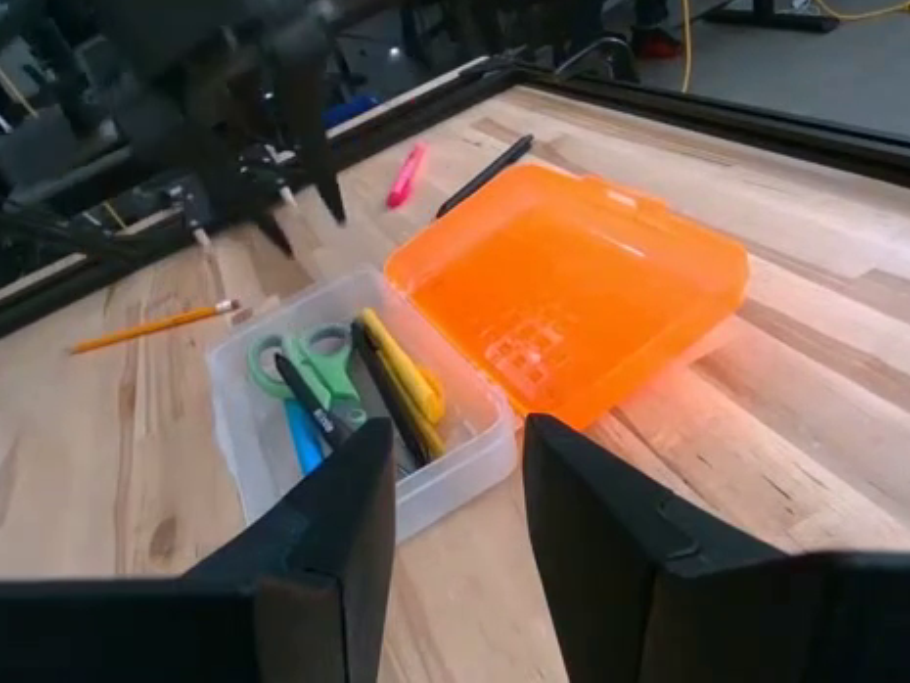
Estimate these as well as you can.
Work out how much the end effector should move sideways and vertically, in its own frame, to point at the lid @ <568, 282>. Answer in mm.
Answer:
97 right / 56 down
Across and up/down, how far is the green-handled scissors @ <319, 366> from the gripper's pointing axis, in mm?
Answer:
59 left / 107 down
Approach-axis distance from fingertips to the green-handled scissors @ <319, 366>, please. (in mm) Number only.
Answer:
269
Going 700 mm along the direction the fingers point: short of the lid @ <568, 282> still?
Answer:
no
